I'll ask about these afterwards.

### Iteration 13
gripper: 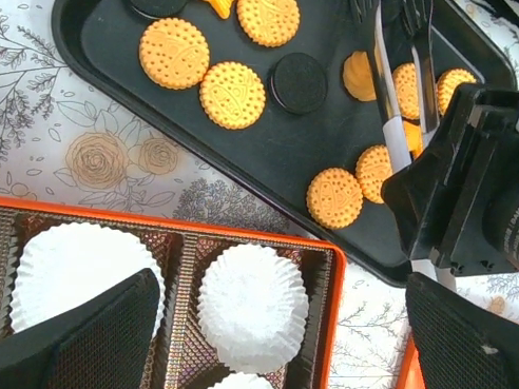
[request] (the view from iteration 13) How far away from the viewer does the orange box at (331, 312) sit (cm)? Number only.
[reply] 32.1

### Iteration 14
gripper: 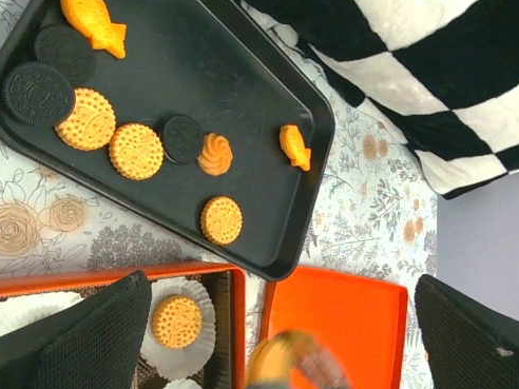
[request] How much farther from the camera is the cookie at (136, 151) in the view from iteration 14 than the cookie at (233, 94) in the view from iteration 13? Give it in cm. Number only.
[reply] 5.5
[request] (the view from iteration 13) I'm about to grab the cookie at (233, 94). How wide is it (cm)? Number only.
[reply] 4.8
